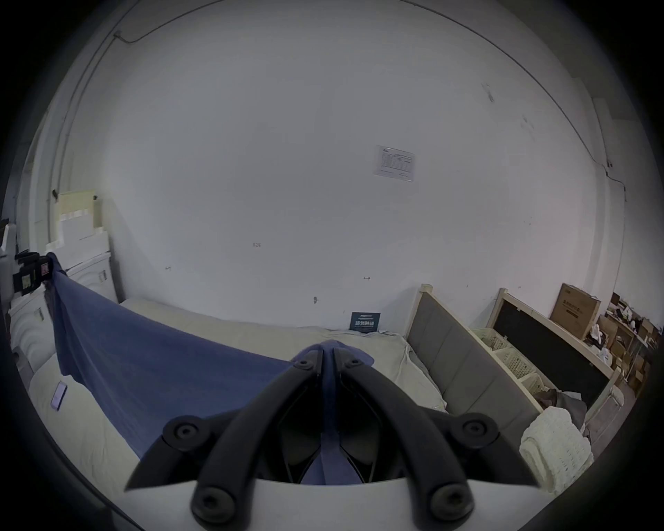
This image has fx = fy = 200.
<question>Which lies at a shorter distance from the camera: pixel x=277, y=387 or pixel x=387, y=108?</question>
<answer>Of pixel x=277, y=387 and pixel x=387, y=108, the camera is closer to pixel x=277, y=387.</answer>
<question>Distance of pixel x=164, y=309 from the lens?</question>
<answer>In camera coordinates, pixel x=164, y=309 has a depth of 38.1 in.</answer>
<question>Guess how far pixel x=325, y=324 is from the lens.</question>
<answer>From the viewpoint of this photo, pixel x=325, y=324 is 45.0 in away.</answer>
<question>What distance separates pixel x=463, y=320 from the camera?</question>
<answer>Judging by eye, pixel x=463, y=320 is 48.0 in from the camera.</answer>
